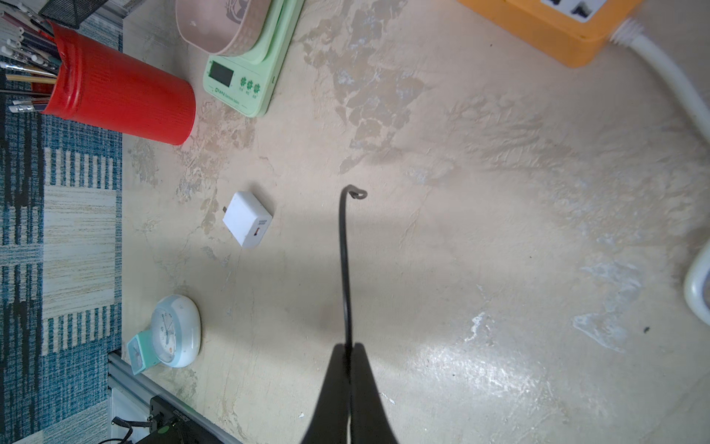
(1) Which is at less depth: the spot at (444,402) or the spot at (323,86)?
Solution: The spot at (444,402) is the nearer one.
(2) Is it the spot at (204,117) or the spot at (285,379) that's closer to the camera?
Solution: The spot at (285,379) is closer.
(3) the depth at the spot at (470,40)?
Solution: It's 221mm away.
(4) How far does the camera sit from the spot at (409,17)?
Solution: Around 247mm.
